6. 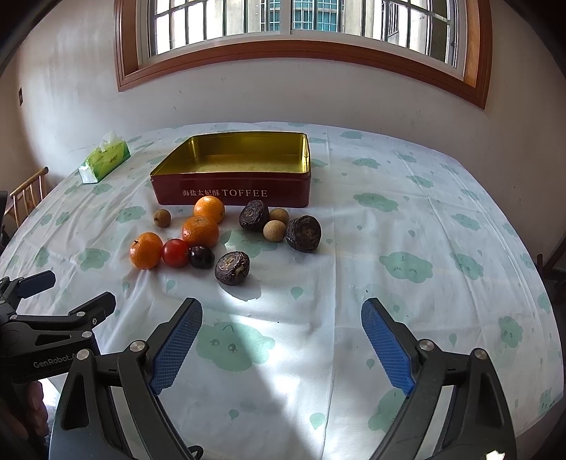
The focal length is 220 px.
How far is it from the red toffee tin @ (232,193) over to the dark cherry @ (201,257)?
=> 11.0 centimeters
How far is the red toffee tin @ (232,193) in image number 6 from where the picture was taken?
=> 28.3 centimeters
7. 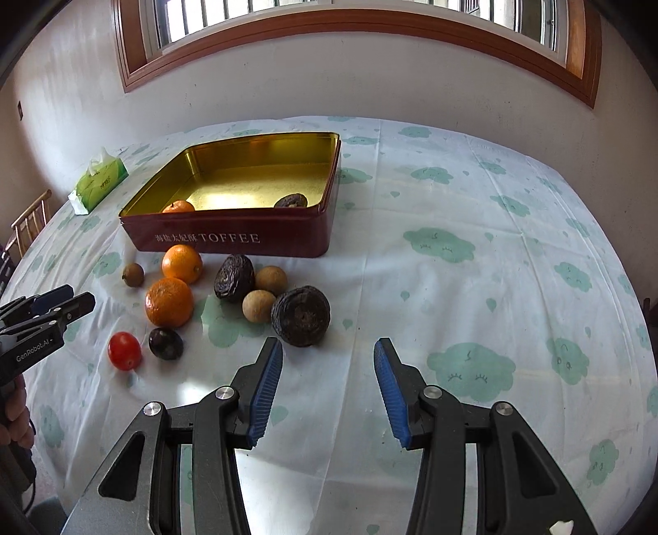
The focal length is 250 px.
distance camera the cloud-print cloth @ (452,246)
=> 22.2 centimeters
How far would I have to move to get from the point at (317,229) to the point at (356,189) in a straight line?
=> 11.7 centimeters
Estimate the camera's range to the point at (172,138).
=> 51.9 centimeters
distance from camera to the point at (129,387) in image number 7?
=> 14.3 centimeters
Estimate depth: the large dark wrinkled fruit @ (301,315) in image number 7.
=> 15.8 centimeters
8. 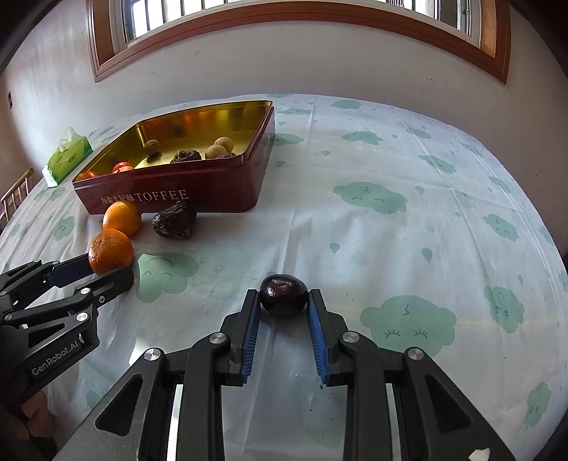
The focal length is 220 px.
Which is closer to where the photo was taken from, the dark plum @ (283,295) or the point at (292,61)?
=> the dark plum @ (283,295)
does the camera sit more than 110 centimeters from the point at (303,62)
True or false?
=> false
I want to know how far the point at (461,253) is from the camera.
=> 14.6 centimeters
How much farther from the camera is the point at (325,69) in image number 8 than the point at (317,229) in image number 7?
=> 26.1 centimeters
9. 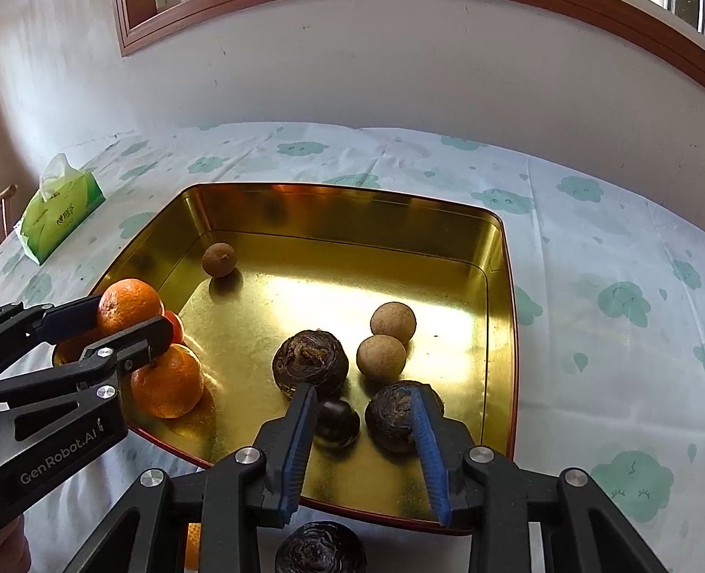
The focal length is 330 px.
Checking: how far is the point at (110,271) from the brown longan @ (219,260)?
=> 7.9 centimeters
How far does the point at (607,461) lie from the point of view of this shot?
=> 12.0 centimeters
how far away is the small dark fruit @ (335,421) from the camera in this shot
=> 13.8 centimeters
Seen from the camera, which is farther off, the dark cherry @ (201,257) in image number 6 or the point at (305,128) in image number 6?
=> the point at (305,128) in image number 6
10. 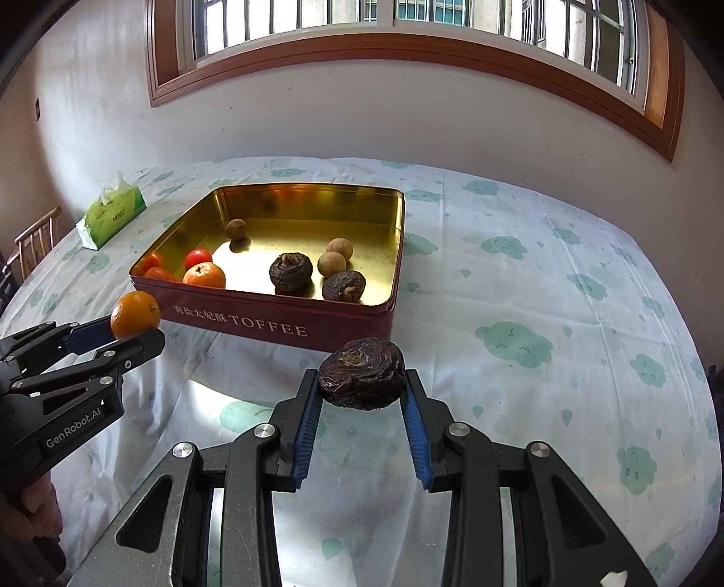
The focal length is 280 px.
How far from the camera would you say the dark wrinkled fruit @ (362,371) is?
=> 10.6 centimeters
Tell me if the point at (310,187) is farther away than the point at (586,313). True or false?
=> true
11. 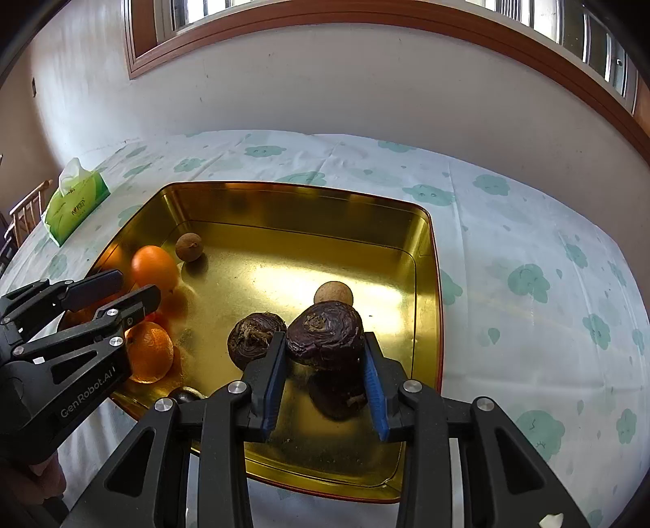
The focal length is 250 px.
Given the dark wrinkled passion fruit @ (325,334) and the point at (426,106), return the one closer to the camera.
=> the dark wrinkled passion fruit @ (325,334)
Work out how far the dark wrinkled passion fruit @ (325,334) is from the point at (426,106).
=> 48.4 centimeters
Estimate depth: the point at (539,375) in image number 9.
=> 16.3 centimeters
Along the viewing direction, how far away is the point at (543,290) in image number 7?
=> 18.5 centimeters
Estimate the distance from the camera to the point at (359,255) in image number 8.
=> 15.1 centimeters
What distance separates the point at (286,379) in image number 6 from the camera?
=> 14.4 centimeters
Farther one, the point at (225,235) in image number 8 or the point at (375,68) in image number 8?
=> the point at (375,68) in image number 8
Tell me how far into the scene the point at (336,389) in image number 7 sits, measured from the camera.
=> 14.9 centimeters
